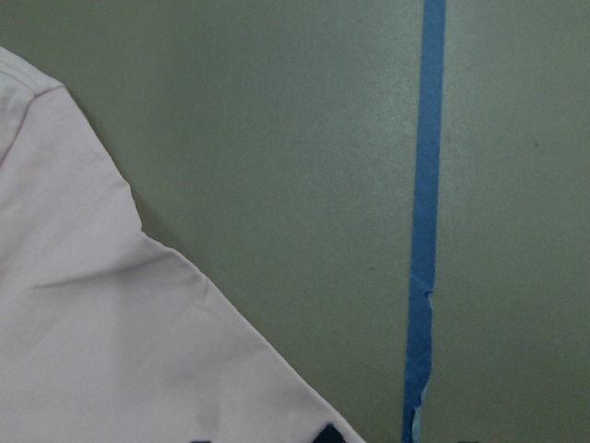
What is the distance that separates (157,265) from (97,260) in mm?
27

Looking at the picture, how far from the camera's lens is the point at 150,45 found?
8.29 inches

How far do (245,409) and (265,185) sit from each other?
3.65 inches

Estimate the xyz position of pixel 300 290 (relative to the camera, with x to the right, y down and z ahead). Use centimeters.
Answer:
(0.2, 2.9, 17.8)

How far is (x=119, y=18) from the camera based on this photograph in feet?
0.707

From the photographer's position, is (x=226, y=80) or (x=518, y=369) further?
(x=226, y=80)

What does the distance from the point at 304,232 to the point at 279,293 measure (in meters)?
0.028

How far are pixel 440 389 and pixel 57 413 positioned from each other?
154 mm

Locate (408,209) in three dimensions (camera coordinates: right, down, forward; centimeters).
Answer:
(4.8, -0.5, 18.3)

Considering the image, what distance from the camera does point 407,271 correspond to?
177mm

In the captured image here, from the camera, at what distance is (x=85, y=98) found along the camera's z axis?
207mm

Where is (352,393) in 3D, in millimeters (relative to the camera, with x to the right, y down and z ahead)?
(22, 68, 168)

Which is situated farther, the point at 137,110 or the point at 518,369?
the point at 137,110

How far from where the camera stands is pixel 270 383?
171 mm

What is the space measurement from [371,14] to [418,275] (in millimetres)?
127

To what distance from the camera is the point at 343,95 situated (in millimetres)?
197

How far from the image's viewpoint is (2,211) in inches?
7.67

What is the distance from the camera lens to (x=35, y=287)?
0.611ft

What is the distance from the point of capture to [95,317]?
0.596ft

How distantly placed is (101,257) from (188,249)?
0.127 feet

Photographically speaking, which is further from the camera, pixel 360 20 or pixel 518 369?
pixel 360 20
